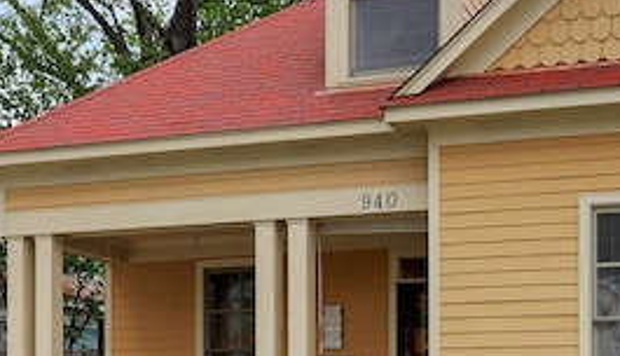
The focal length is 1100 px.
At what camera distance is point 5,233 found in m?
10.4

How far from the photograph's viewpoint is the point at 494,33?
8.74 metres

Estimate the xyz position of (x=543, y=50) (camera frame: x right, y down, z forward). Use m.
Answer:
(1.84, -1.00, 8.63)

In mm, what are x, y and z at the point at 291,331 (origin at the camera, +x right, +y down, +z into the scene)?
(-154, 1278, 9164)

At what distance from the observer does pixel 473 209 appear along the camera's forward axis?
846 cm

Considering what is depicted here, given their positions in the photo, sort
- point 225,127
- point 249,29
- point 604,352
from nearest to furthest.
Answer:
point 604,352, point 225,127, point 249,29

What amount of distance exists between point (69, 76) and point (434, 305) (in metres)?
12.4

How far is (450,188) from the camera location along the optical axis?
8568 mm

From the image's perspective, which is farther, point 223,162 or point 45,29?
point 45,29

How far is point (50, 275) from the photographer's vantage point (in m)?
10.3

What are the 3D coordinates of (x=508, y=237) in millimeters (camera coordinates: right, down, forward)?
(1522, 454, 8323)

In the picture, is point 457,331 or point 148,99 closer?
point 457,331

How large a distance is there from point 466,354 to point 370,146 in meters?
1.94

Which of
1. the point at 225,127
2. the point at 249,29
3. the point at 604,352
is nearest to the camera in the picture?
the point at 604,352

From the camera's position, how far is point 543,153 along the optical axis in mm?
8297

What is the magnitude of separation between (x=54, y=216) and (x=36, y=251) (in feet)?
1.32

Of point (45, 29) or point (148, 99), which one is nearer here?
point (148, 99)

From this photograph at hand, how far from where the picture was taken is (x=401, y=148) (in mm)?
9071

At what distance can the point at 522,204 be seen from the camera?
8.32m

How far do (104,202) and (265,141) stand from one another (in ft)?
5.90

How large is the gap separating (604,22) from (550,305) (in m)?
2.25

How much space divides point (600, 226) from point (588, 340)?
87cm

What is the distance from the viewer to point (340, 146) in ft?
30.2
